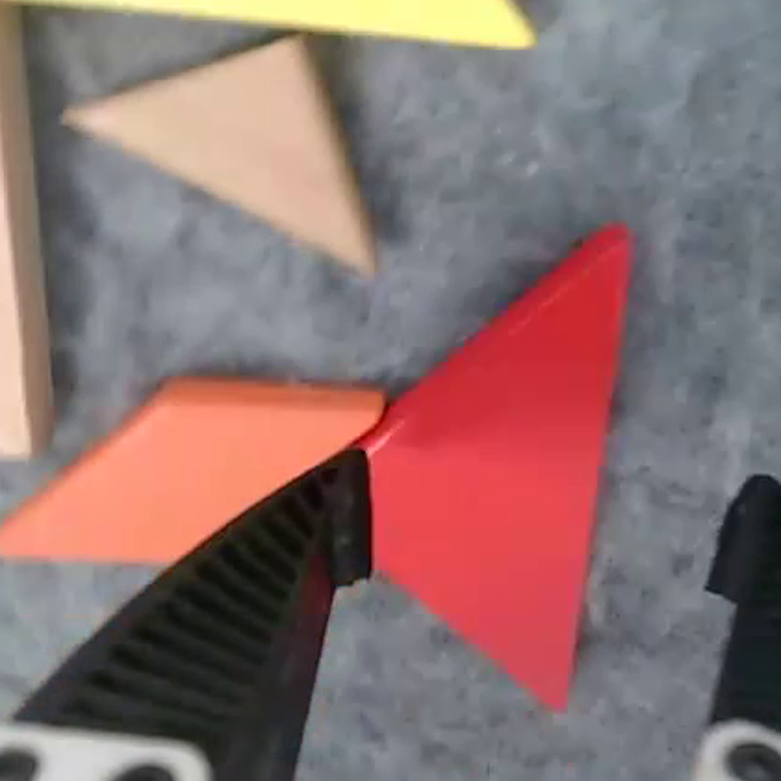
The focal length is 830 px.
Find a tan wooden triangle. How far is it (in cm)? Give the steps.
Pixel: (240, 125)
Edges: (217, 196), (297, 37)
Size in the image = sqrt((297 - 217)**2 + (196 - 37)**2) = 178 px
True size ~ 2.4 cm
Distance from the camera = focal length * true size / size in the image = 830 * 2.4 / 178 = 11.2 cm
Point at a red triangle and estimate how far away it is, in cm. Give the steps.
Pixel: (486, 457)
Edges: (367, 434), (600, 468)
Size in the image = sqrt((600 - 367)**2 + (468 - 434)**2) = 235 px
True size ~ 3.9 cm
Distance from the camera = focal length * true size / size in the image = 830 * 3.9 / 235 = 13.8 cm
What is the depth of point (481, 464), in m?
0.14
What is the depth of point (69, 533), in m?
0.14
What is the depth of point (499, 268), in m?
0.13
